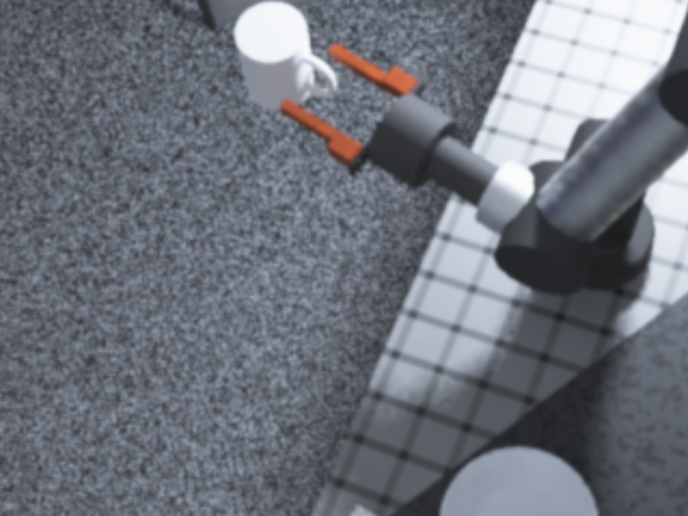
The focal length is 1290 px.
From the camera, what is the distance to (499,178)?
125.2 cm

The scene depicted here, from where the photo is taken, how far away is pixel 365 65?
1.346 meters

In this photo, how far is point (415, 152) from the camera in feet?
4.166

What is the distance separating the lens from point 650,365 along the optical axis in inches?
52.65

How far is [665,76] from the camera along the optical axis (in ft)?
3.344

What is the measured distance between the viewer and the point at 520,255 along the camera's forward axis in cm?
123.2

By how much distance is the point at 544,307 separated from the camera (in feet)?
4.543
